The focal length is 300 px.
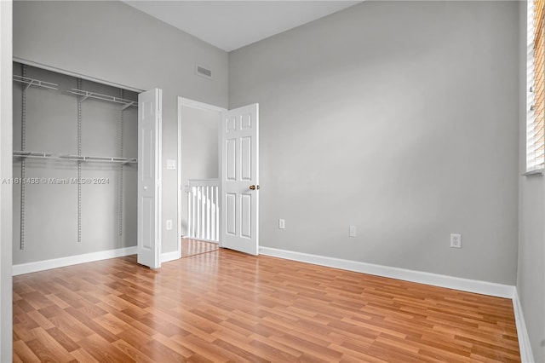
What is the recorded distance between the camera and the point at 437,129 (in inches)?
118

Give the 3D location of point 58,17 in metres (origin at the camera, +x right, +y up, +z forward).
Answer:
(-2.13, 1.63, 3.03)

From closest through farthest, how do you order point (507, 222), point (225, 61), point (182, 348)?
point (182, 348) < point (507, 222) < point (225, 61)

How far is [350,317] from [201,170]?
16.8 ft

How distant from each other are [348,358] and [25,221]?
3619mm

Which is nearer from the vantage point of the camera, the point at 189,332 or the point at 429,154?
the point at 189,332

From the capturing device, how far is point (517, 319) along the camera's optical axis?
2160 mm

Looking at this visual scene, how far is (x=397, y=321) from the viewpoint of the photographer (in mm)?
2186

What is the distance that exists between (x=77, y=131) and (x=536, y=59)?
452 centimetres

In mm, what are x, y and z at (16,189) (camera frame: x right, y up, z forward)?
(-2788, -88, 3311)

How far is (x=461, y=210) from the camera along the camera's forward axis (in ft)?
9.40

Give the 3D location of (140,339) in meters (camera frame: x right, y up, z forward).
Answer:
(-0.83, -0.99, 1.91)

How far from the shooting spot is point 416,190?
309 cm

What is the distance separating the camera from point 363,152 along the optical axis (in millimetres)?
3465

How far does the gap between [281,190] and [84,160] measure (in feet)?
8.51

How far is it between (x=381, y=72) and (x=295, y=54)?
1.28m

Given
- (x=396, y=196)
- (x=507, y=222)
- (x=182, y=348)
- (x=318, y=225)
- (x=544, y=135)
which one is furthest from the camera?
(x=318, y=225)

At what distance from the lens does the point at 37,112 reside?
3.48 metres

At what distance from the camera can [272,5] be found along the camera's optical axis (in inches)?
142

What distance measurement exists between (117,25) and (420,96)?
3455 mm

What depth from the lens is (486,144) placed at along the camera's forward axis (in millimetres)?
2760

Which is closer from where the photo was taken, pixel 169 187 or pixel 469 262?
pixel 469 262

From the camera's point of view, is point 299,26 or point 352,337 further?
point 299,26
